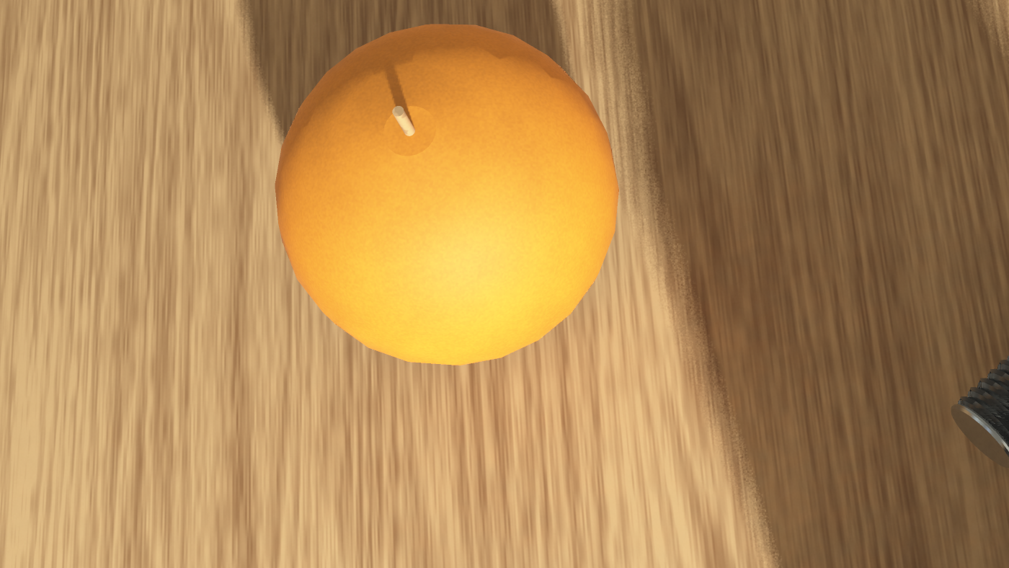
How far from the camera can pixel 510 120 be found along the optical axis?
311 millimetres

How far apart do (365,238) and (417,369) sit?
2.83 inches

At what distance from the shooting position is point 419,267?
30.9 cm

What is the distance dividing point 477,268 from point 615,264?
73mm

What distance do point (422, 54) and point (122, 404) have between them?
139 mm

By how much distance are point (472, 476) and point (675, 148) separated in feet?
0.342

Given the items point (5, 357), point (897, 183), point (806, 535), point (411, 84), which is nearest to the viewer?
point (411, 84)

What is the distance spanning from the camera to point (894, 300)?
356mm

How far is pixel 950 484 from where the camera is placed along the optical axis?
0.340 m

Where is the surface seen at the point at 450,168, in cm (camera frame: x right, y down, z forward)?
(-1.2, -2.5, 30.6)

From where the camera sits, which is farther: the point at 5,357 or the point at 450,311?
the point at 5,357

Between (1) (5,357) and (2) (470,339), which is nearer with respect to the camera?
(2) (470,339)

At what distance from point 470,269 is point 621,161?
88 millimetres

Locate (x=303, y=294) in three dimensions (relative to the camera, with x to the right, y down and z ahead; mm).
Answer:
(-55, 3, 387)

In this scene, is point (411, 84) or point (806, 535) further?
point (806, 535)

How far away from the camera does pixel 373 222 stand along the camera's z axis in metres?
0.309

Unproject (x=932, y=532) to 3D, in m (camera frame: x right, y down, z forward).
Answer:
(0.103, 0.060, 0.337)

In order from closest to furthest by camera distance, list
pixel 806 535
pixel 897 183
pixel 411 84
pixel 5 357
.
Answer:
pixel 411 84, pixel 806 535, pixel 897 183, pixel 5 357

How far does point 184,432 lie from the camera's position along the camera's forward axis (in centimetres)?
38.0

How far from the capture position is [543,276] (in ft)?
1.039

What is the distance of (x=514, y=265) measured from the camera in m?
0.311

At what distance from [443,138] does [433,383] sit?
0.087 metres

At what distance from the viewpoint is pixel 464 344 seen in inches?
12.79
